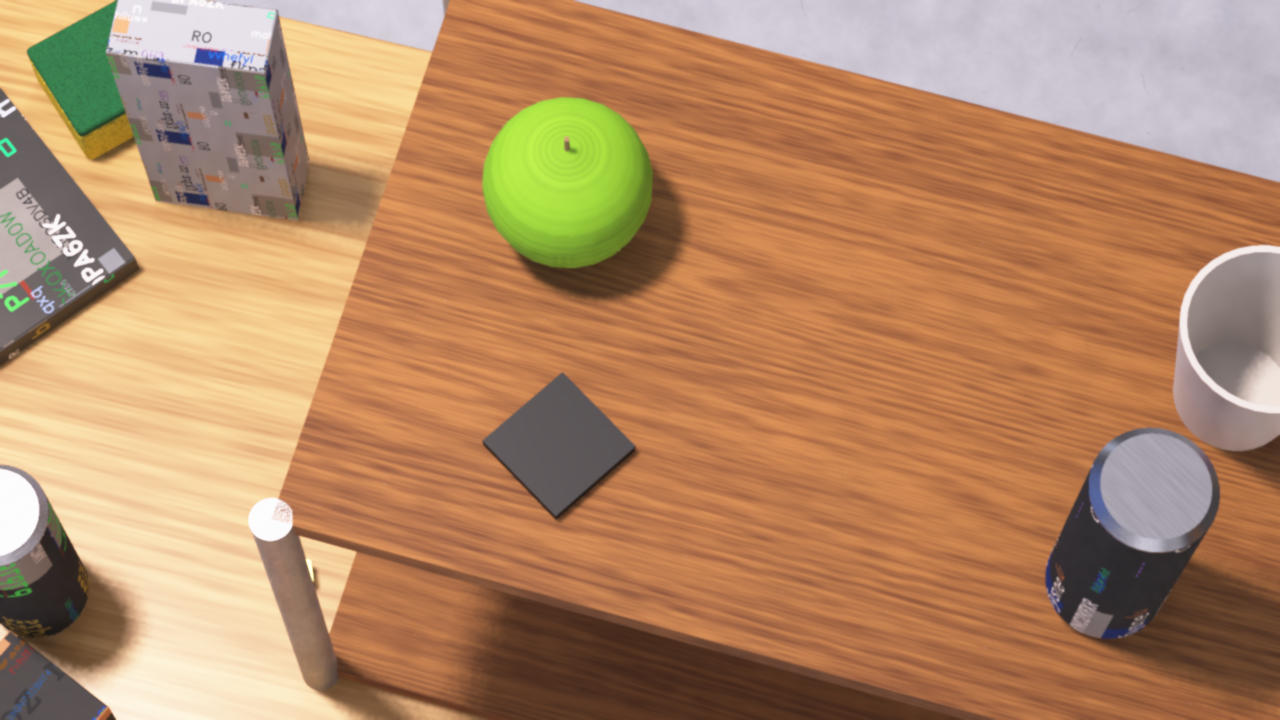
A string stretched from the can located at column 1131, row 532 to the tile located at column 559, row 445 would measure 0.9 ft.
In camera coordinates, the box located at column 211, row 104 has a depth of 5.0 ft.
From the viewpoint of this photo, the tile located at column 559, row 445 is 4.4 ft away.
